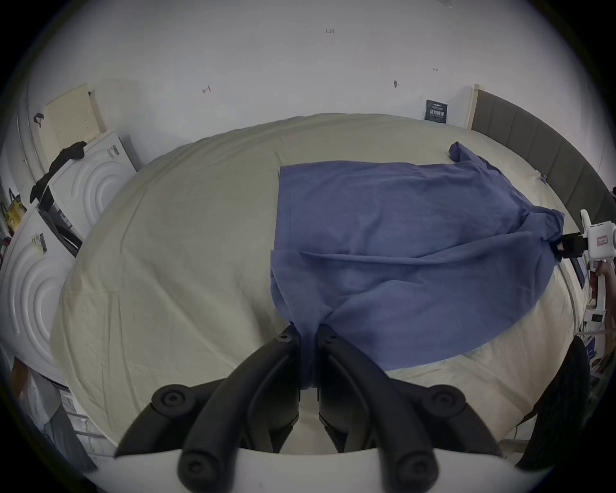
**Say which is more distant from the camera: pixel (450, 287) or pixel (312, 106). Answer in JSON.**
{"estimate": "pixel (312, 106)"}

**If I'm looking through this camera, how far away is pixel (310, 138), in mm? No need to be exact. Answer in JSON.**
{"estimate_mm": 479}

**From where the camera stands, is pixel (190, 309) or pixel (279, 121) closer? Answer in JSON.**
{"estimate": "pixel (190, 309)"}

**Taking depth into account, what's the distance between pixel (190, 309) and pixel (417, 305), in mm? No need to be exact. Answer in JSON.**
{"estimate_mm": 262}

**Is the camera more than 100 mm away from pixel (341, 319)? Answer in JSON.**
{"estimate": true}

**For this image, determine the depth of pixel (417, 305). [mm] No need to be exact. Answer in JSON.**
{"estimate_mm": 159}

